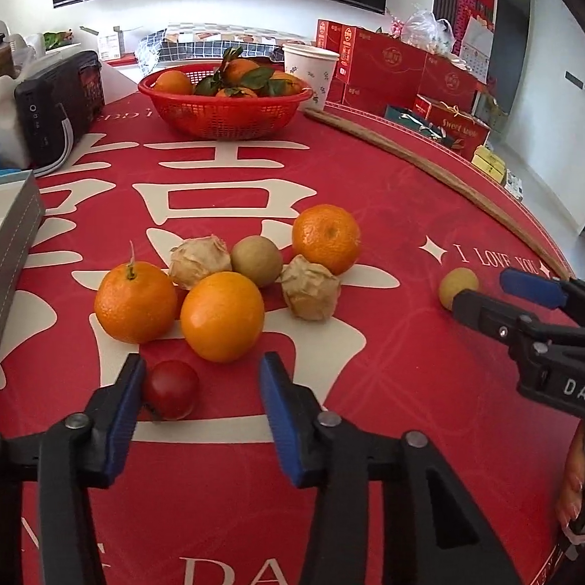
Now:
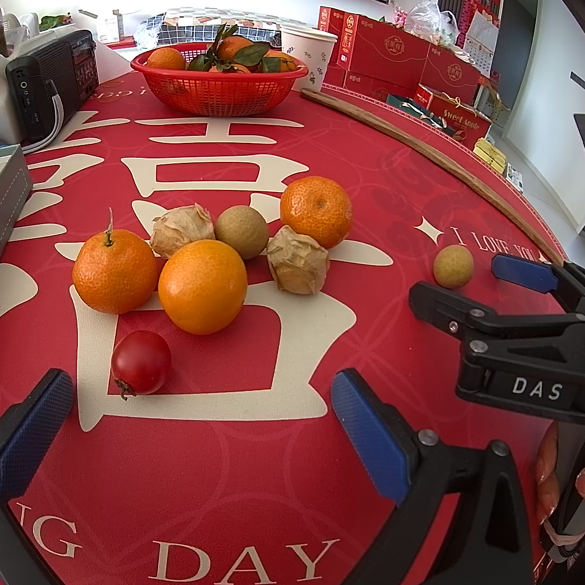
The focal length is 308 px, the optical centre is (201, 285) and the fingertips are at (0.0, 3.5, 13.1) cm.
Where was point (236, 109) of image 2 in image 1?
[243, 132]
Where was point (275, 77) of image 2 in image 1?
[282, 101]
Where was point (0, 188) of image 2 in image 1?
[15, 215]
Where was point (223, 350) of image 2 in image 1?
[242, 376]
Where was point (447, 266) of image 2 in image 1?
[452, 285]
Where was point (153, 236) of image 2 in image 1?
[171, 266]
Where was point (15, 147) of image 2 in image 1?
[28, 173]
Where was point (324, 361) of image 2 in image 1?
[338, 383]
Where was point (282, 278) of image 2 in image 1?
[296, 306]
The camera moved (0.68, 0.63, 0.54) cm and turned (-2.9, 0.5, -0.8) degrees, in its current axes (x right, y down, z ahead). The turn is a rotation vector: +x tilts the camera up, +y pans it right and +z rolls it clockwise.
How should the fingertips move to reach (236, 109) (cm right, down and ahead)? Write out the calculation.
Match in image 1: (243, 132)
Lens distortion: too large to triangulate
Depth by eye ≈ 23.2 cm
Right of the camera ≈ 3.0 cm
Down from the camera ≈ -15.2 cm
Offset = (right, down, depth) - fingertips = (3.0, -15.2, 23.2) - (0.0, 3.5, 13.1) = (3.0, -18.7, 10.1) cm
Between the fingers? no
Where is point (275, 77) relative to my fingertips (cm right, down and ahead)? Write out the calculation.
Match in image 1: (282, 101)
Lens distortion: too large to triangulate
Depth by eye ≈ 19.6 cm
Right of the camera ≈ 5.8 cm
Down from the camera ≈ -16.3 cm
Offset = (right, down, depth) - fingertips = (5.8, -16.3, 19.6) - (0.0, 3.5, 13.1) = (5.8, -19.8, 6.5) cm
Between the fingers? no
